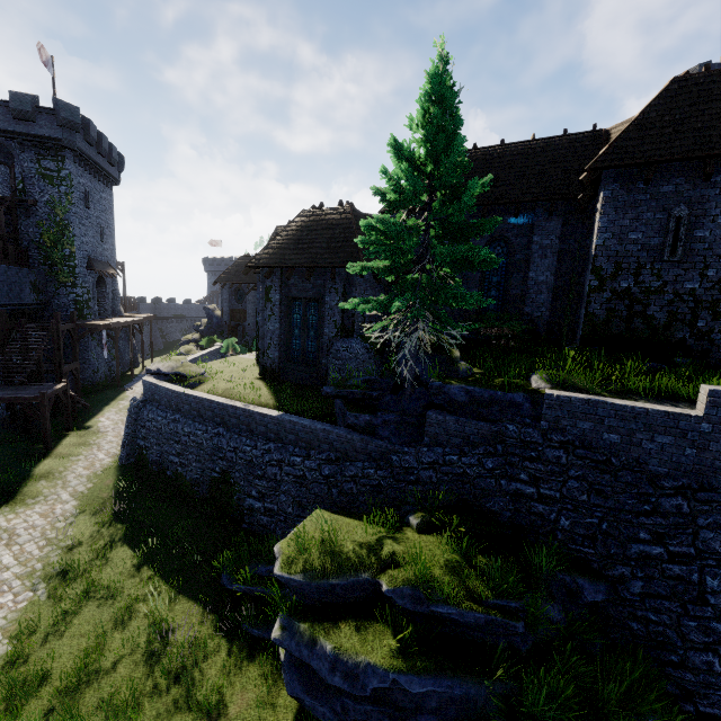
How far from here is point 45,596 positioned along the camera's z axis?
10875 millimetres

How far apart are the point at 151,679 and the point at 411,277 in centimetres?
1246

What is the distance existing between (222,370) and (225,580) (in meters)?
12.6

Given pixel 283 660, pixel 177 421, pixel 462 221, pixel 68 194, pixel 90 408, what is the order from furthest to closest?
1. pixel 68 194
2. pixel 90 408
3. pixel 177 421
4. pixel 462 221
5. pixel 283 660

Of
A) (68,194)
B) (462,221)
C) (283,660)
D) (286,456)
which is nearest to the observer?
(283,660)

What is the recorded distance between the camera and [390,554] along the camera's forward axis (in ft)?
26.3

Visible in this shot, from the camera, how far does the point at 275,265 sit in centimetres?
1803

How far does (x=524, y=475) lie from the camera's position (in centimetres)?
922

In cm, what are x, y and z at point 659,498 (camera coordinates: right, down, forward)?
(666, 307, 803)

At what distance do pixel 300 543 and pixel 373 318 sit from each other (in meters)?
12.1

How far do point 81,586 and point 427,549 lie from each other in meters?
11.1

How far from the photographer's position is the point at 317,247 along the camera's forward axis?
57.5 feet

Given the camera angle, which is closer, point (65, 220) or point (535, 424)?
point (535, 424)

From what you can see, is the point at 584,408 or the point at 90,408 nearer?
the point at 584,408

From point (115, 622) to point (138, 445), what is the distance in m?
8.90

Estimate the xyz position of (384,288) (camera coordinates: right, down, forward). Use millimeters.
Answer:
(1281, -3783, 19062)

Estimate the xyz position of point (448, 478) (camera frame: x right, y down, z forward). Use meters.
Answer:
(2.48, 3.30, 10.12)

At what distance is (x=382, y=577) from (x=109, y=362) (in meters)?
37.9

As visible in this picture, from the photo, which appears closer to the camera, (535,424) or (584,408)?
(584,408)

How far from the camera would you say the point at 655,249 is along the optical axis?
11258 mm

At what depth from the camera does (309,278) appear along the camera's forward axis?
17.1 m

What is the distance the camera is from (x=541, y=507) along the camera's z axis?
9016 millimetres

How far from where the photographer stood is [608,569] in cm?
837
